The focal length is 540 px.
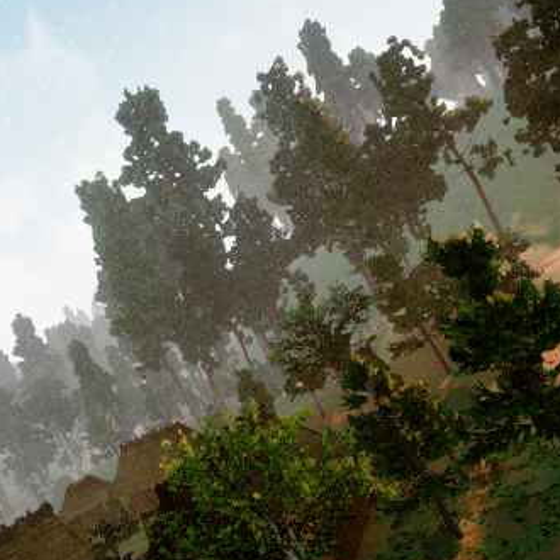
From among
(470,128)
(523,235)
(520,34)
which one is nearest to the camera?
(520,34)

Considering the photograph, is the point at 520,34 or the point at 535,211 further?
the point at 535,211

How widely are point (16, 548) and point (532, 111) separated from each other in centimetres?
5154

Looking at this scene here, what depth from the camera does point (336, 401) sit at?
65.2 metres

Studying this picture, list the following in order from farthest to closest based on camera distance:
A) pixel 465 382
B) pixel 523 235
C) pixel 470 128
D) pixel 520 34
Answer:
pixel 523 235 → pixel 470 128 → pixel 520 34 → pixel 465 382

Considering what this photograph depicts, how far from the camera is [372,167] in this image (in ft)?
253

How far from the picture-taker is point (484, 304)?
65.6 feet

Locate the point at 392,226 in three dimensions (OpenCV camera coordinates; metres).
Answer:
(14.26, -6.40, 72.94)

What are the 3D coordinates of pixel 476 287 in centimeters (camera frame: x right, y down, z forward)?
(652, 40, 1897)

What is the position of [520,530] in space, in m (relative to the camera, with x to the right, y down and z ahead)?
(9.24, 9.84, 20.94)

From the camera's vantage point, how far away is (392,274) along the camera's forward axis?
55482 mm

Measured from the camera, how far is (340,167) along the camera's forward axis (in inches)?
2876

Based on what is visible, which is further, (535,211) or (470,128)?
(535,211)

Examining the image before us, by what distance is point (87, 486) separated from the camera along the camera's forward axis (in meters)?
62.3

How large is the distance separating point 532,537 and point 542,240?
57605 mm

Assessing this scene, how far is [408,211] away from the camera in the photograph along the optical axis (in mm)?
72197

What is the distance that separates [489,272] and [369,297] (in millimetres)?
31322

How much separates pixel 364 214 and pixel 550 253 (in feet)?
74.1

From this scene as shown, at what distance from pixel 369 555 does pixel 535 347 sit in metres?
13.3

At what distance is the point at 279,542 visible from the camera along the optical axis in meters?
18.4

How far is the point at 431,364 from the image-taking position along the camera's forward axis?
201 ft

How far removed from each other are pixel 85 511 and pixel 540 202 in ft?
239

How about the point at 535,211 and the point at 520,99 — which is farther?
the point at 535,211
